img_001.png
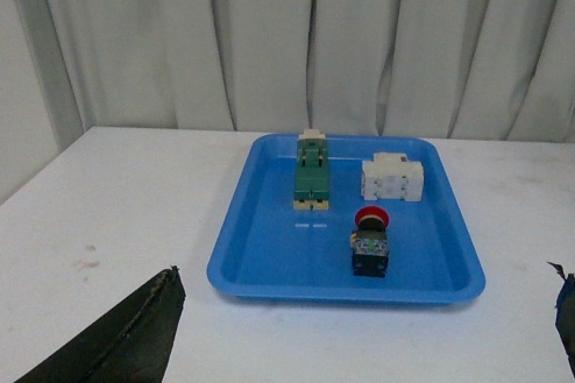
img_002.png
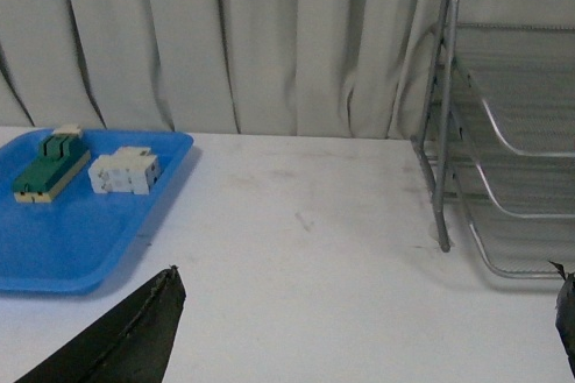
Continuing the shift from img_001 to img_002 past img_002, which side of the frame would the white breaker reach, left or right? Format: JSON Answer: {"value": "left"}
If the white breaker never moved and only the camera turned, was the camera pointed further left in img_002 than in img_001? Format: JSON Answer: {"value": "no"}
